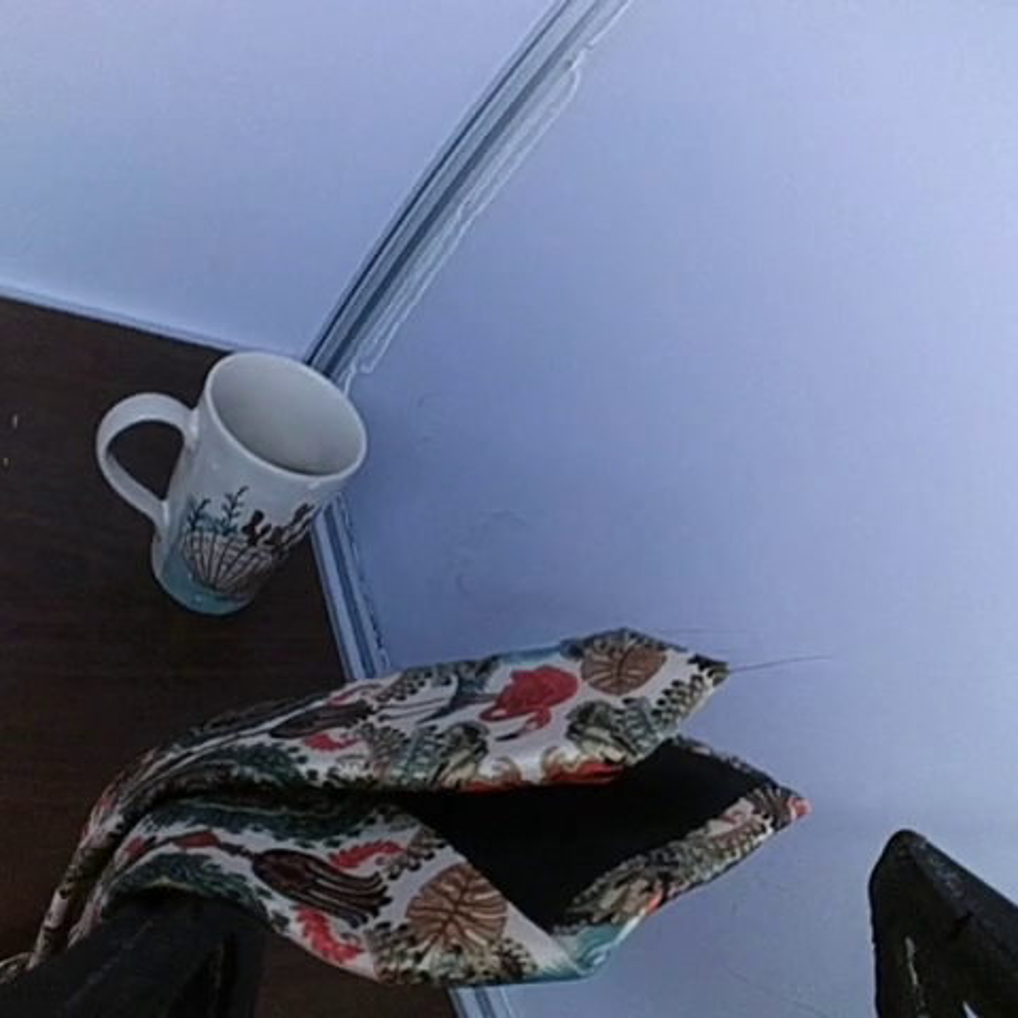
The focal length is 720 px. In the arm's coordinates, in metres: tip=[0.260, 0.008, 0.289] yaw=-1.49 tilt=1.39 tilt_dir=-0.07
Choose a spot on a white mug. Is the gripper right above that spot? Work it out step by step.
White mug: at (247, 478)
Spot straight below the gripper: below the image
Gap right in the image ≈ -0.066 m
Gap up in the image ≈ 0.222 m
Image right, in the arm's axes = (cos(yaw), sin(yaw)) = (cos(-1.49), sin(-1.49)) = (0.081, -0.997)
Image up, in the arm's axes = (-sin(yaw), cos(yaw)) = (0.997, 0.081)
Move = gap right × image right + gap up × image up = -0.066 × (0.081, -0.997) + 0.222 × (0.997, 0.081) = (0.216, 0.084) m
Target = tip + move = (0.260, 0.008) + (0.216, 0.084) = (0.476, 0.092) m
Length of the move = √(0.216² + 0.084²) = 0.232 m
Lined up (within 0.02 m)? 0.232 ≥ 0.02, so no
